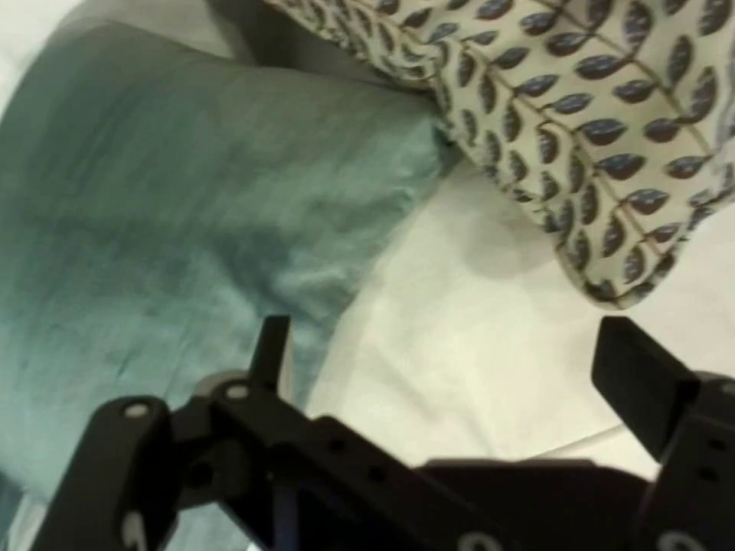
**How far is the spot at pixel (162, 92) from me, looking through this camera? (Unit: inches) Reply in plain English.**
Relative to the camera, the spot at pixel (162, 92) sits at a depth of 13.7in.

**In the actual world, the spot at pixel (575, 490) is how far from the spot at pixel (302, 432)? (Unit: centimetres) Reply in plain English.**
Straight-line distance, the spot at pixel (575, 490) to the spot at pixel (302, 432): 4.5cm.

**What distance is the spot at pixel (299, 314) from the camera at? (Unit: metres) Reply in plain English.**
The spot at pixel (299, 314) appears at a camera distance of 0.328m.

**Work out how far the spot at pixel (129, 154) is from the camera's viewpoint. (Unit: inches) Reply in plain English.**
The distance from the camera to the spot at pixel (129, 154) is 13.3in.

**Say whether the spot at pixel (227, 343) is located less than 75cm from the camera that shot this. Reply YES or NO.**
YES

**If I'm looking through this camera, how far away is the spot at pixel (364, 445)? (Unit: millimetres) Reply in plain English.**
The distance between the lens and the spot at pixel (364, 445) is 91mm.

